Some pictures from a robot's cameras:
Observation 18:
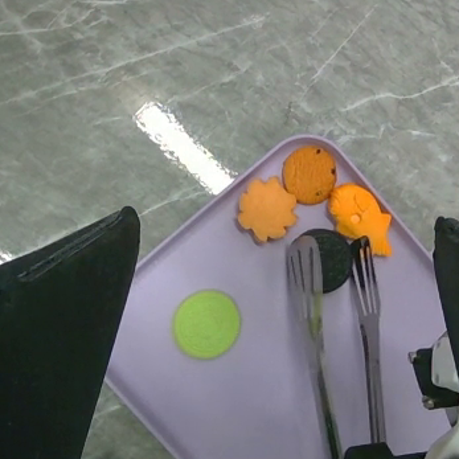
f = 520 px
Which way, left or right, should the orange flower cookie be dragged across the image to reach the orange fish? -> Right.
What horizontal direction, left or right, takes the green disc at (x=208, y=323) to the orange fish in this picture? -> Right.
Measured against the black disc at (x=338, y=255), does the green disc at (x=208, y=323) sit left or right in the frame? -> Left.
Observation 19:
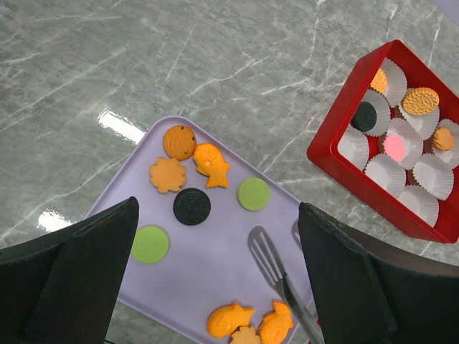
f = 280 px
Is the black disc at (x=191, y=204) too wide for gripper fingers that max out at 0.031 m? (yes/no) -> Yes.
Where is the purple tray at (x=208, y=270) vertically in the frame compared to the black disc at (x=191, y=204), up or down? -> Down.
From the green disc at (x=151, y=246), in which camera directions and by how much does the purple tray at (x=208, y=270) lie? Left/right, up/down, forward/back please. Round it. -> Right 0.07 m, then down 0.04 m, then forward 0.03 m.
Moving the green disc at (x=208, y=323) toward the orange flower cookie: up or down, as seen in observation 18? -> Up.
